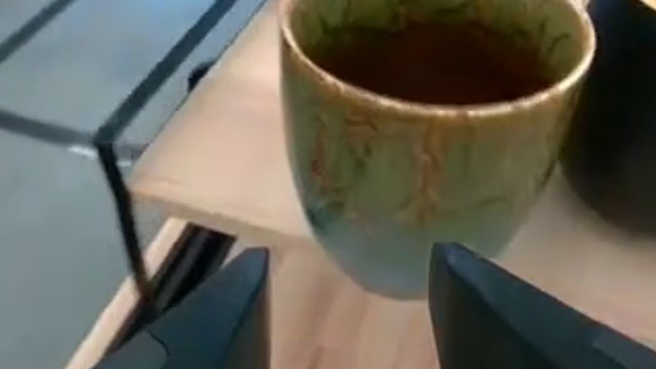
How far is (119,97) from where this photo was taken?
73.85 inches

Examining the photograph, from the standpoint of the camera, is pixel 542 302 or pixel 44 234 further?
pixel 44 234

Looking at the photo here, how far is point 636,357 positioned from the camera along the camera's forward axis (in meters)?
0.069

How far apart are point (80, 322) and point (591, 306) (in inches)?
50.06

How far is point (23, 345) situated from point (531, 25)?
1.339 metres

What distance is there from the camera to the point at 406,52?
25.4 centimetres

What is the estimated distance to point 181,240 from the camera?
0.451 metres

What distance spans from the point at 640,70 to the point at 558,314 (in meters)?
0.189

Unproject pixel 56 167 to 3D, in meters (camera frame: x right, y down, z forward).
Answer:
(-0.705, -0.045, 1.676)

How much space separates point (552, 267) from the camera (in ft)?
0.924

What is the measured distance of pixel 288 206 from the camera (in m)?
0.301

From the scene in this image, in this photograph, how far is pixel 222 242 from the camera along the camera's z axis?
47.2 centimetres

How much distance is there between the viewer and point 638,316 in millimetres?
266

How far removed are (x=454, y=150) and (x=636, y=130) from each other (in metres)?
0.103

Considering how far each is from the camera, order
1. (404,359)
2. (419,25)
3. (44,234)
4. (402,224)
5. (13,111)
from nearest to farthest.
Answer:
(402,224)
(419,25)
(404,359)
(44,234)
(13,111)

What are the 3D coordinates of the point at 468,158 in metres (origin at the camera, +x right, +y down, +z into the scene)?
(0.039, -0.007, 0.189)

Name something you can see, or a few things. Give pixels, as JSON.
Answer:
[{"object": "olive-brown mug", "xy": [435, 109]}]

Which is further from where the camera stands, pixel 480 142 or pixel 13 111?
pixel 13 111
